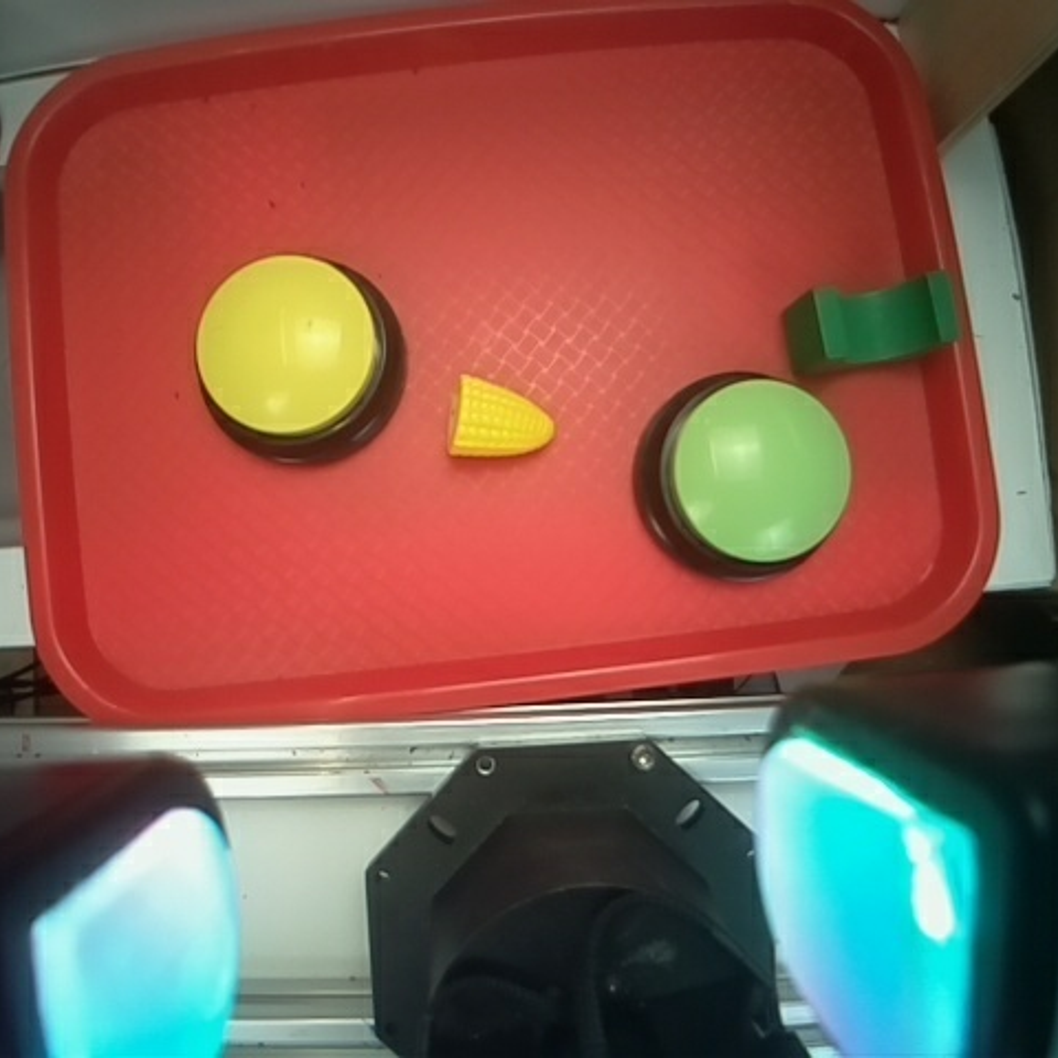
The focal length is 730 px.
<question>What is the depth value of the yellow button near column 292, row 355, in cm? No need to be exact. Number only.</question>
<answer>27</answer>
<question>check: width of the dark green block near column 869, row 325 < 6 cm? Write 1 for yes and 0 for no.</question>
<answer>1</answer>
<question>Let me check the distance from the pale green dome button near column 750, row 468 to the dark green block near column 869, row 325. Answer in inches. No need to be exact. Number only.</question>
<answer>3</answer>
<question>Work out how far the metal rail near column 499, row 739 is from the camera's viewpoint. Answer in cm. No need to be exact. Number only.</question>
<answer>28</answer>
